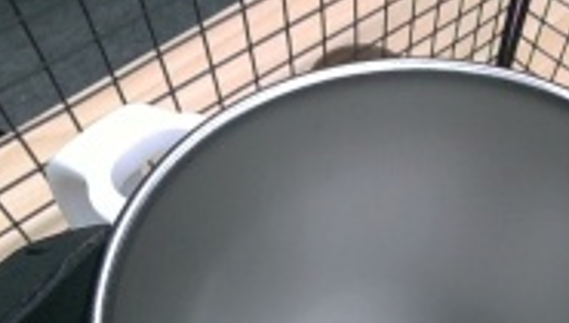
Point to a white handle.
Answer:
(103,158)

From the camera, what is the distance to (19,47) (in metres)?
1.37

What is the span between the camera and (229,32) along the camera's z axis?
369mm

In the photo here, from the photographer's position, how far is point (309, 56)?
1.151 feet

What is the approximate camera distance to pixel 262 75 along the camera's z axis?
343 millimetres
